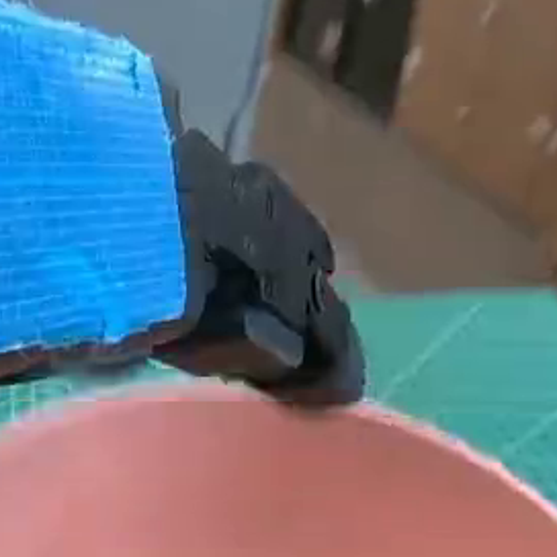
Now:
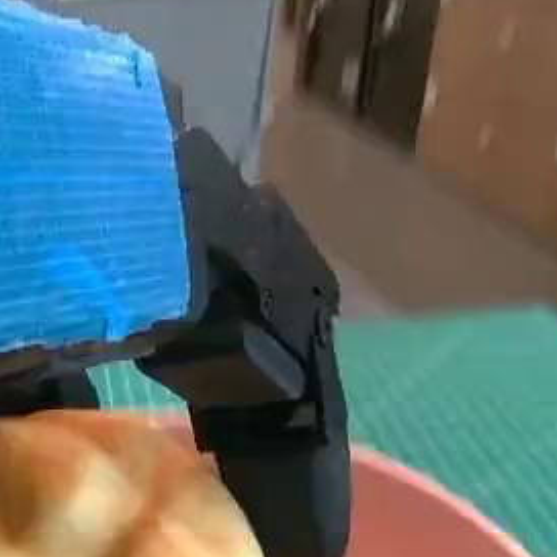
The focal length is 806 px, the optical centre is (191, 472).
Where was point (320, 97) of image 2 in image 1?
[299, 60]
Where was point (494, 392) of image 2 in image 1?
[503, 367]
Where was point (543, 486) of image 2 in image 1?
[551, 459]
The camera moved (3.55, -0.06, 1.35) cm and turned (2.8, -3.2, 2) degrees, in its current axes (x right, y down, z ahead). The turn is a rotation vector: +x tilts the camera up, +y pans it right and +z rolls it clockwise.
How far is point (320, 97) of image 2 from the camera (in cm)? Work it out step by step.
Same point in image 1: (299, 60)
Lens distortion: small
With the camera's turn undone = (299, 60) rotated by (-2.8, 3.2, -2) degrees = (329, 101)
Disparity in x = 329 - 320 = 9 px, too small to triangulate
Estimated depth ≈ 288.1 cm
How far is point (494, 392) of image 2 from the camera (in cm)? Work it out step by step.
Same point in image 1: (503, 367)
Lens distortion: small
With the camera's turn undone = (503, 367) rotated by (-2.8, 3.2, -2) degrees = (551, 393)
Disparity in x = 551 - 494 = 57 px
Pixels from centre = 551 - 191 = 360 px
Depth = (focal length × move right - pixels from centre × move ahead) / disparity = (806 × 3.55 - 360 × 1.35) / 57 = (2861.3 - 486) / 57 = 2375.3 / 57 = 41.7 cm
